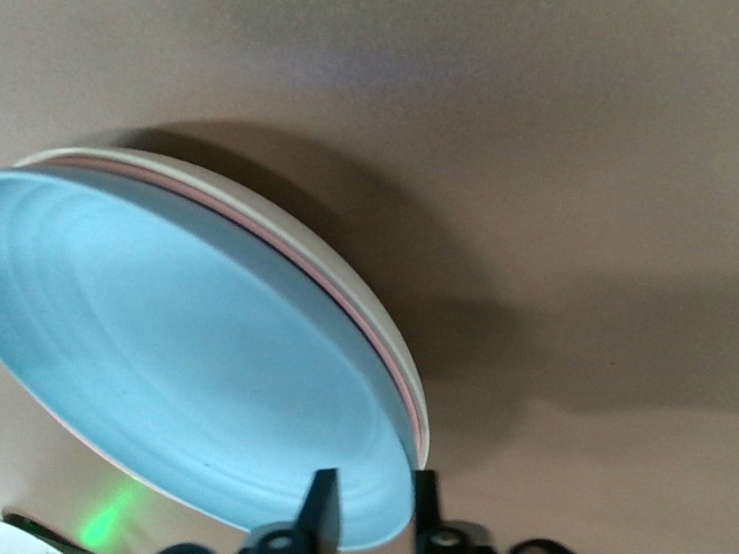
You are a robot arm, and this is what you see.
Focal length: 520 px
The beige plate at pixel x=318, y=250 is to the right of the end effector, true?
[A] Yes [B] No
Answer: [B] No
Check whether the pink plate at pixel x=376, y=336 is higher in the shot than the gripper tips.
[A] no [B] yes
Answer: [B] yes
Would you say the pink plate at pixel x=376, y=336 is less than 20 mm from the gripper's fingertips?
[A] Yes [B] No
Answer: [B] No
